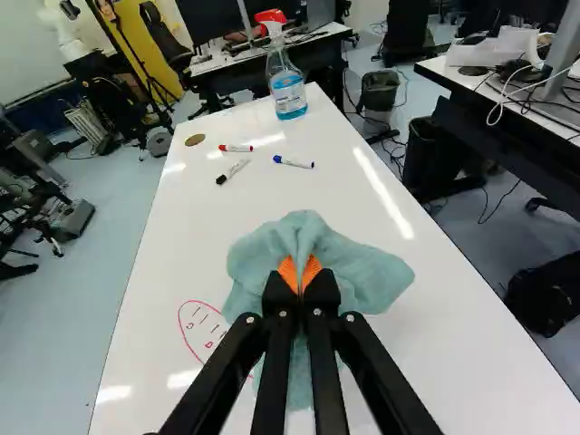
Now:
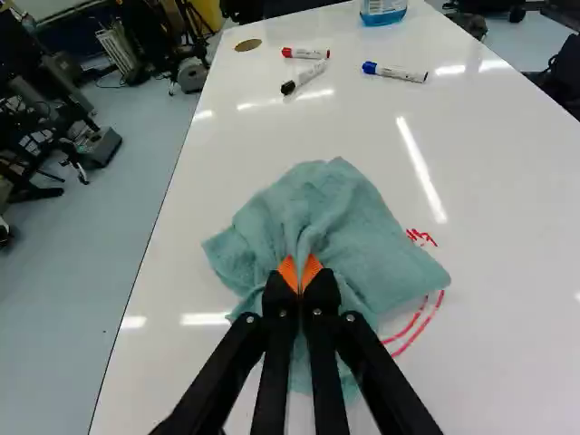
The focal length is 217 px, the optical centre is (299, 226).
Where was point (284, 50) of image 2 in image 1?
[220, 146]
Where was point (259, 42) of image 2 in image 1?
[204, 136]
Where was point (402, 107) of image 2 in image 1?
[297, 190]
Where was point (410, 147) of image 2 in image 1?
hidden
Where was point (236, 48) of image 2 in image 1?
[186, 142]
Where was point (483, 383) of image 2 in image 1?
hidden
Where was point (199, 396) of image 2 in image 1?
on the gripper
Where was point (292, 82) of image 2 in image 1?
[223, 176]
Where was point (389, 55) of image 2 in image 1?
[293, 146]
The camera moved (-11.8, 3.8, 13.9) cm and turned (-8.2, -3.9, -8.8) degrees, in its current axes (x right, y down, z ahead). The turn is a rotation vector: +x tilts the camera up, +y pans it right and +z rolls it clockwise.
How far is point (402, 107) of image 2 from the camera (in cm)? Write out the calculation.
In image 1: (297, 190)
Lens distortion: small
With the camera's turn undone = (297, 190) rotated by (8.2, 3.9, 8.8) degrees = (320, 158)
Parallax in x = 320 - 402 = -82 px
Pixels from centre = 320 - 299 = 21 px
Depth = (focal length * move right - pixels from centre * move ahead) / parallax = (217 * (-11.8) - 21 * 13.9) / (-82) = (-2560.6 - 291.9) / (-82) = -2852.5 / (-82) = 34.8 cm
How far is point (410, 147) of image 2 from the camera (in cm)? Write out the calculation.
In image 1: hidden, so can't triangulate
Estimated depth ~ 29.6 cm
